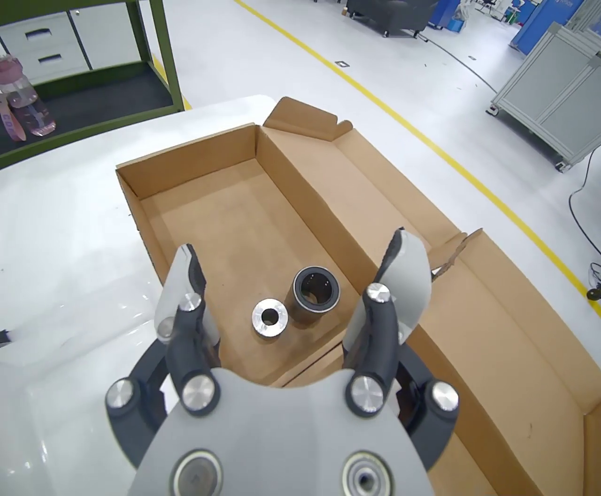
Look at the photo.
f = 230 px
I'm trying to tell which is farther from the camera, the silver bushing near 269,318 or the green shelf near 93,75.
That would be the green shelf.
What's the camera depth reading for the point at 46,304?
Close to 0.260 meters.
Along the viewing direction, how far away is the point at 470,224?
It's 1.309 meters away.
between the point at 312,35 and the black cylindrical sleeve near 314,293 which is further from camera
the point at 312,35
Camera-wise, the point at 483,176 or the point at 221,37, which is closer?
The point at 483,176 is closer to the camera.
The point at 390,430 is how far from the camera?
Close to 0.051 meters.
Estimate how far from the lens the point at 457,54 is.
It's 3.223 meters away.
